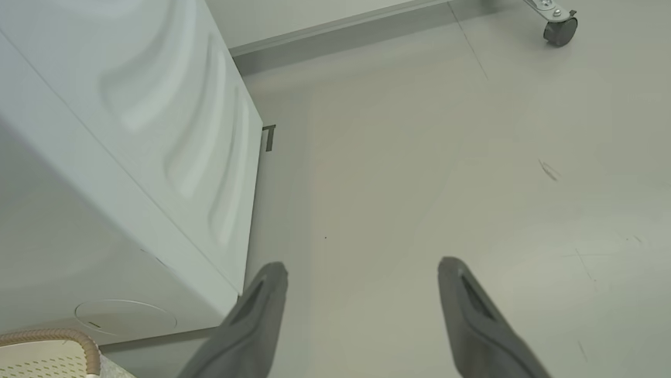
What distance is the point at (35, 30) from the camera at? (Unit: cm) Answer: About 29.0 centimeters.
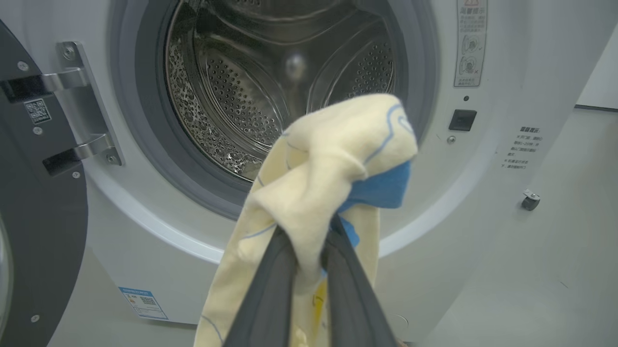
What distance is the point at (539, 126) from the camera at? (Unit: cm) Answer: About 22.0 centimeters.
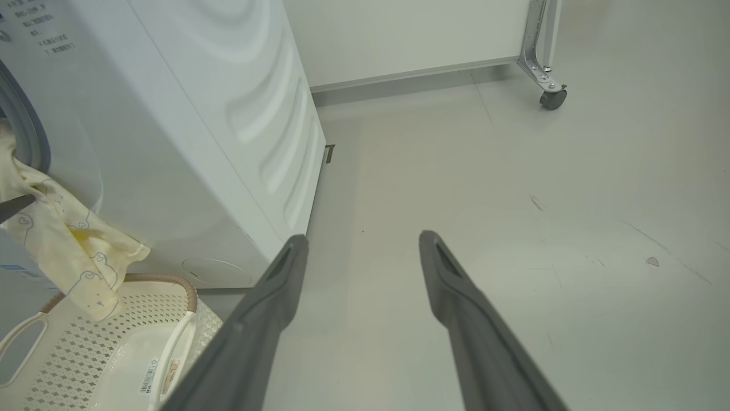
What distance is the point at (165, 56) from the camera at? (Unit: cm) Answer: About 25.1 centimeters.
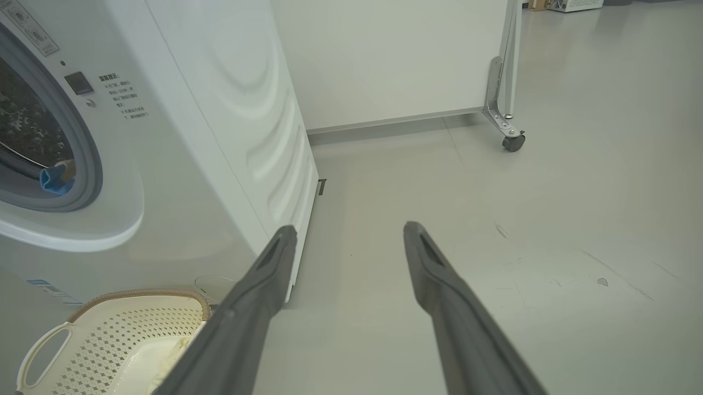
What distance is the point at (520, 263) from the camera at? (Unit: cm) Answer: About 54.2 centimeters.
